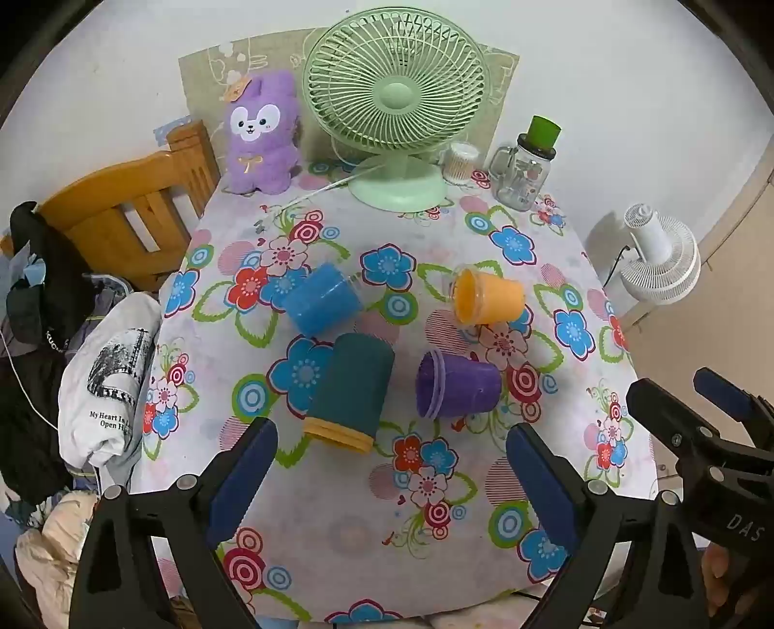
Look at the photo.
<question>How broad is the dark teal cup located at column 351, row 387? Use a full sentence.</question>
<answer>The dark teal cup located at column 351, row 387 has a width of 6.2 centimetres.</answer>
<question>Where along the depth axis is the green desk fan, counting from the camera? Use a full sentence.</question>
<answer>The photo places the green desk fan at a depth of 24.3 centimetres.</answer>
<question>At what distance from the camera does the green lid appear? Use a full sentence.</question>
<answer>By my estimate, the green lid is 35.1 centimetres from the camera.</answer>
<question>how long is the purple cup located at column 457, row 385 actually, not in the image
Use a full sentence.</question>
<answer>The longest visible dimension of the purple cup located at column 457, row 385 is 9.0 centimetres.</answer>
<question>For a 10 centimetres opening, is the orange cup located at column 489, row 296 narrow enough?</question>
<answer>yes</answer>
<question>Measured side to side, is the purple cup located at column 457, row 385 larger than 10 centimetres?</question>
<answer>no</answer>
